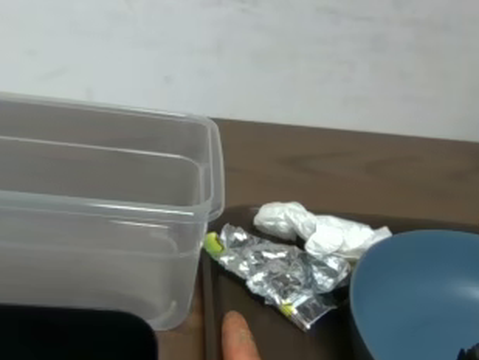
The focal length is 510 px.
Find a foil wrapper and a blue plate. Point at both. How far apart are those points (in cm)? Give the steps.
Foil wrapper: pixel (290, 276), depth ≈ 35.0 cm
Blue plate: pixel (453, 289), depth ≈ 36.5 cm
Offset in the image plane ≈ 12.1 cm
Depth offset = 36.5 - 35.0 = 1.5 cm
Straight-line distance = √(offset in the image plane² + depth offset²) = √(12.1² + 1.5²) = 12.2 cm
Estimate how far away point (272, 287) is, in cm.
34.1
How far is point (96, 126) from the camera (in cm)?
36.4
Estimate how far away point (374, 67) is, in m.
0.61
